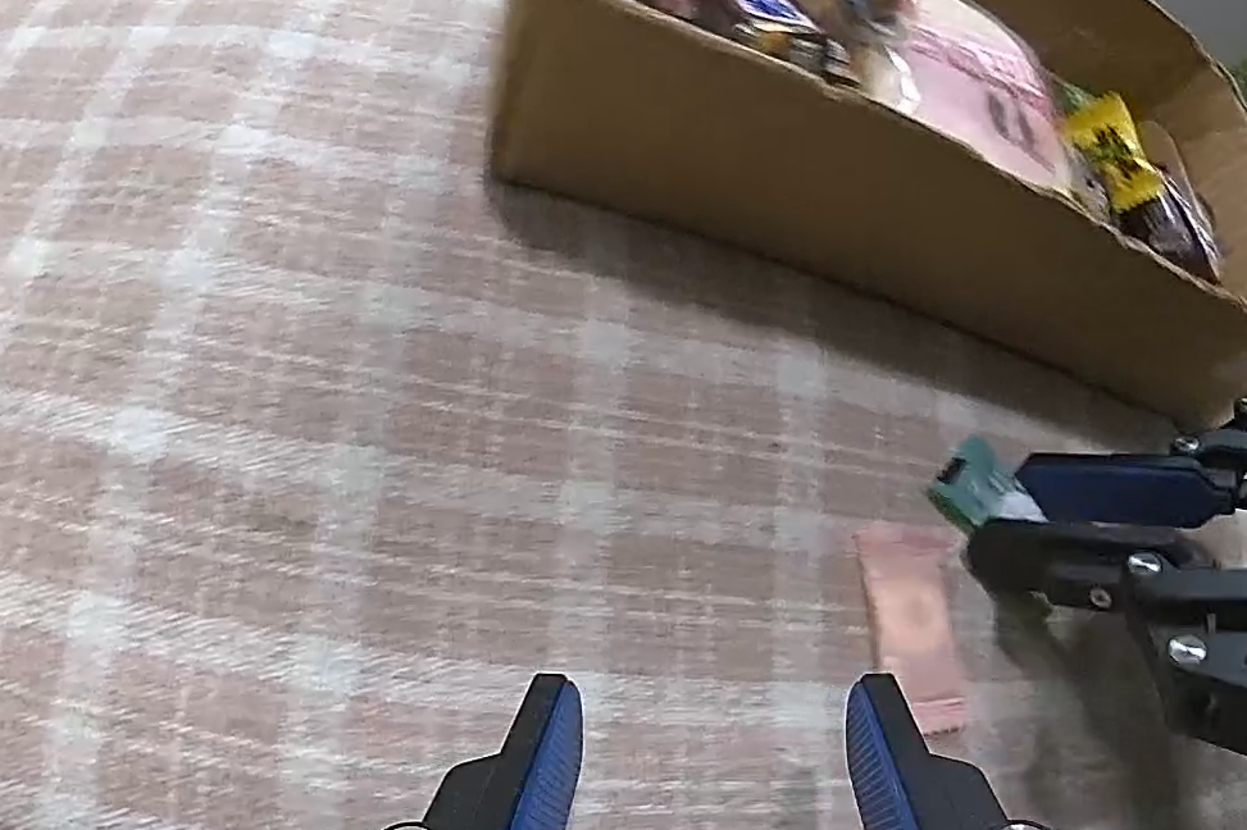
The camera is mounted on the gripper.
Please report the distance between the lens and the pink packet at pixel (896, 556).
About 18 cm

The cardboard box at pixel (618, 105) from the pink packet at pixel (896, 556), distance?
About 12 cm

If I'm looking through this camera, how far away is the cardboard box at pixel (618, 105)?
About 15 cm

